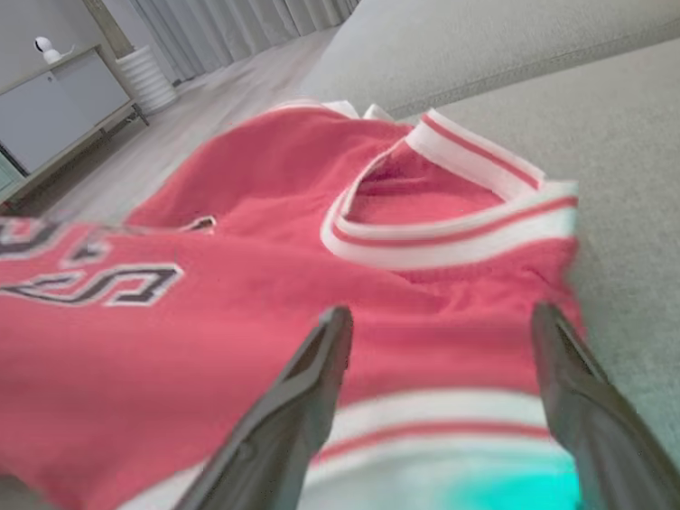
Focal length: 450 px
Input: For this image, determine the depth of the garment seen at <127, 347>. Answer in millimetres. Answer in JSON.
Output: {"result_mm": 169}
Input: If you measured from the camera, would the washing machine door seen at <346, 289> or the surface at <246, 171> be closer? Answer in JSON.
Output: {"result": null}
